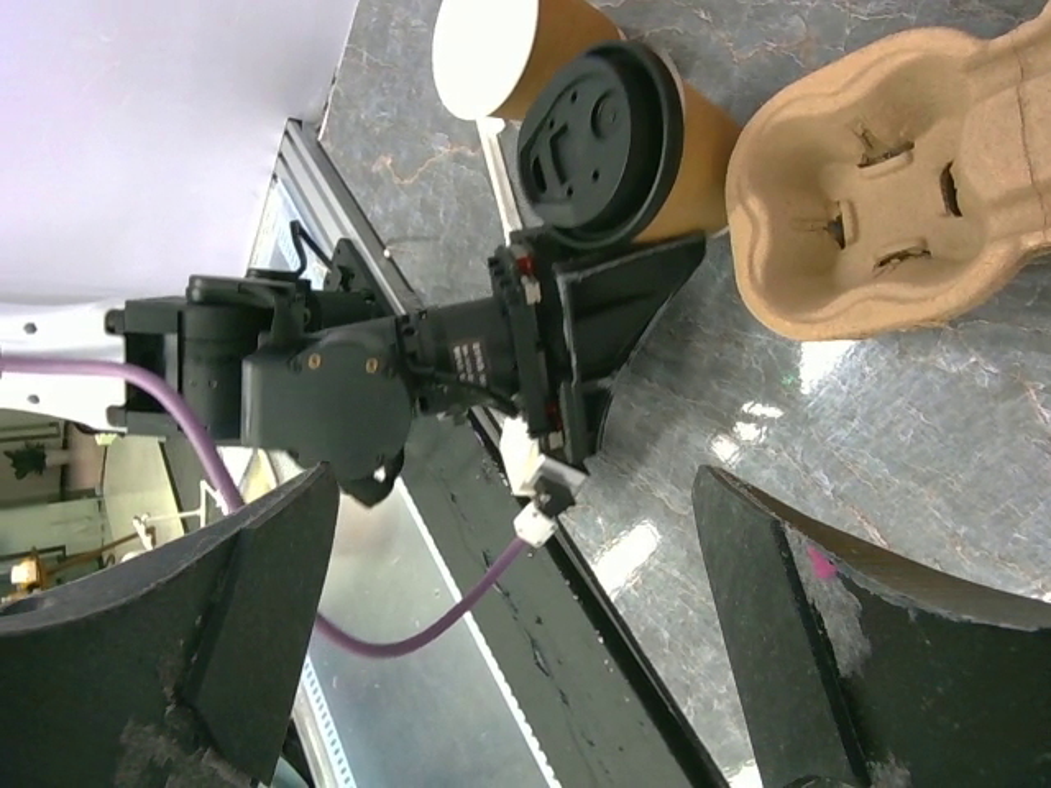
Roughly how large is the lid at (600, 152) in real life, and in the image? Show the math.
Actual span: about 8.1 cm
Edge pixels: (600, 46), (600, 245)
Apparent span = 245 - 46 = 199 px
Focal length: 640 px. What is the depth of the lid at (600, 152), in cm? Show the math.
Depth = focal length * actual span / apparent span = 640 * 8.1 / 199 = 26.1 cm
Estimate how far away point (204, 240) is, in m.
0.824
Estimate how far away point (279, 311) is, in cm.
30.0
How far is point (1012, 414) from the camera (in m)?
0.253
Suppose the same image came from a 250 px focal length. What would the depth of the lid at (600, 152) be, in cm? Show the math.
Depth = focal length * actual span / apparent span = 250 * 8.1 / 199 = 10.2 cm
